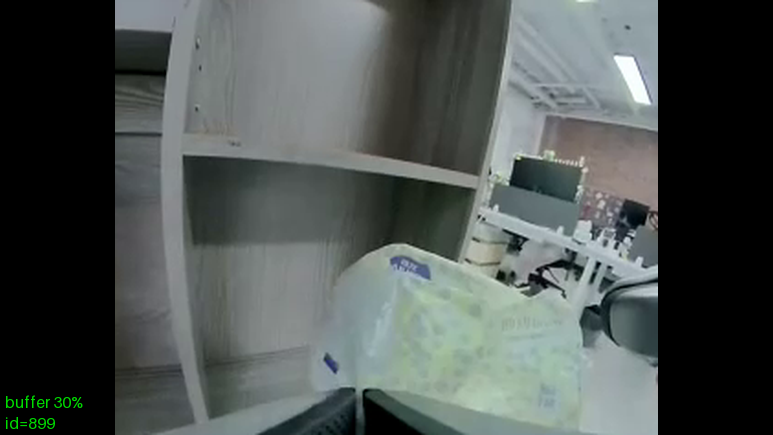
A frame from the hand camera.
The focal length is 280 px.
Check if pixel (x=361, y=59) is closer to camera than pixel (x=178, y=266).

No.

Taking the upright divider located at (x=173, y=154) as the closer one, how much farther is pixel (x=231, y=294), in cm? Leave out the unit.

16.1

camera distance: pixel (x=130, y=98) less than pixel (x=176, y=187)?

No.

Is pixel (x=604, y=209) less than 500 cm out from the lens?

Yes.

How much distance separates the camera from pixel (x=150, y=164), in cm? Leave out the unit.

21.1

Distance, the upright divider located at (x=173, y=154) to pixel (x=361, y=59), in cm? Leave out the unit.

24.4

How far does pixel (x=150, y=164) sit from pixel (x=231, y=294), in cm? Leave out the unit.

16.8

